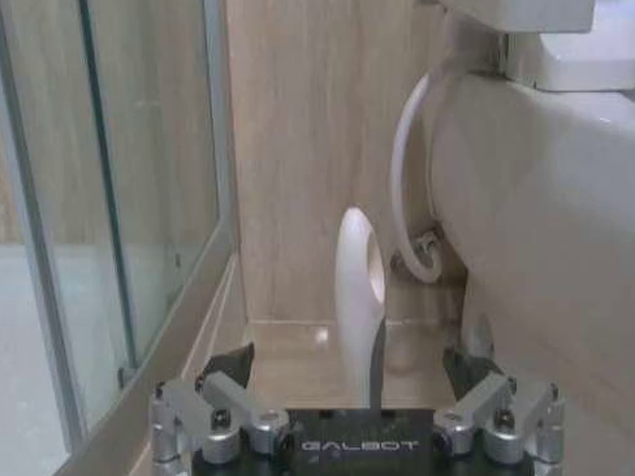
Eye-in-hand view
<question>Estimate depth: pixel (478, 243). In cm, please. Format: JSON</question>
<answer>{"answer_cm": 51.6}</answer>
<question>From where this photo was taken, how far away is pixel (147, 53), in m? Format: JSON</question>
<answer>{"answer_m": 0.516}</answer>
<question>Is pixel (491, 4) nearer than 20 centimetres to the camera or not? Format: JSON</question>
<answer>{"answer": false}</answer>
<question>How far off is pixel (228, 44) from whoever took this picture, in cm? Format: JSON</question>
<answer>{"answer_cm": 73.4}</answer>
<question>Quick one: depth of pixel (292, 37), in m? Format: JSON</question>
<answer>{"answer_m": 0.720}</answer>
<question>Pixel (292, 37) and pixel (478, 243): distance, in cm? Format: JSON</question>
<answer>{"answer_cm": 41.3}</answer>
